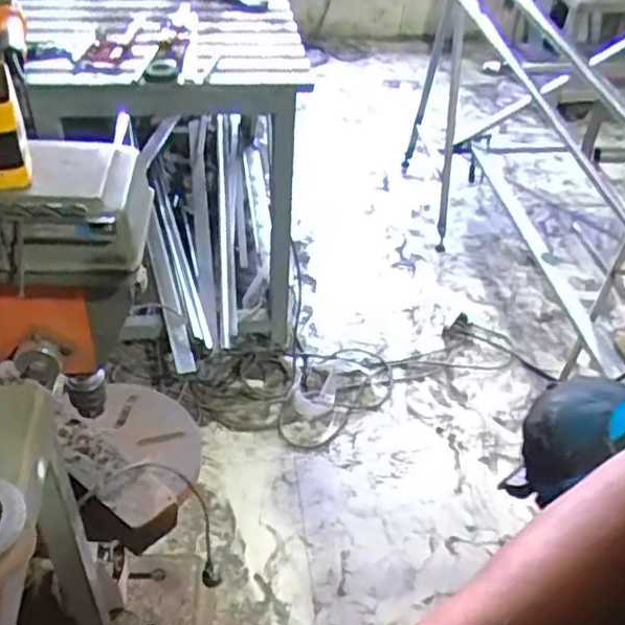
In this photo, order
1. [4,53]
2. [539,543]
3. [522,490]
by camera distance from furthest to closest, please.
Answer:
[4,53] → [522,490] → [539,543]

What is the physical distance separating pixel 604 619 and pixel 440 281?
6.968 ft

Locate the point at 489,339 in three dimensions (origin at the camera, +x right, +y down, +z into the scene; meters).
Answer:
(0.553, 0.088, 2.243)

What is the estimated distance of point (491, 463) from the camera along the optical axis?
189.9 centimetres

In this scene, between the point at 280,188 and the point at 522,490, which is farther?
the point at 280,188

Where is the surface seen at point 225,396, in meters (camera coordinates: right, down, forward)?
(-0.251, 0.245, 2.075)

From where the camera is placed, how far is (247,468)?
1900 mm

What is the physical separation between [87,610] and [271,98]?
120.4cm

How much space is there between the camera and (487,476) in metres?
1.861

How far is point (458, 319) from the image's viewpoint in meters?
2.302

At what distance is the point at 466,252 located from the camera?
8.376 ft

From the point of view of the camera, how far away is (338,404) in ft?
6.738

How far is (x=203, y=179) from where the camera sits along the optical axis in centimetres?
282.4

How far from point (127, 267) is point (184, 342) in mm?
1144

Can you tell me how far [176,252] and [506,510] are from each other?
1268 mm

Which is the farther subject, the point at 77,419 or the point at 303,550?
the point at 303,550

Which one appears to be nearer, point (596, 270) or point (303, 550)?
point (303, 550)

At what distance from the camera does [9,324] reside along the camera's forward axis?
3.215 ft

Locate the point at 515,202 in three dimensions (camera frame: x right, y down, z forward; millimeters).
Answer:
(710, -376, 2569)

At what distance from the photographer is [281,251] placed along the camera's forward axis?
2.050m

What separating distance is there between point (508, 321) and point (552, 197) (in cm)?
55.6

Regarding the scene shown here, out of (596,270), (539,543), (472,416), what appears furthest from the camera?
(596,270)

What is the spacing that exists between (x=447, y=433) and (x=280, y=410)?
1.574 ft
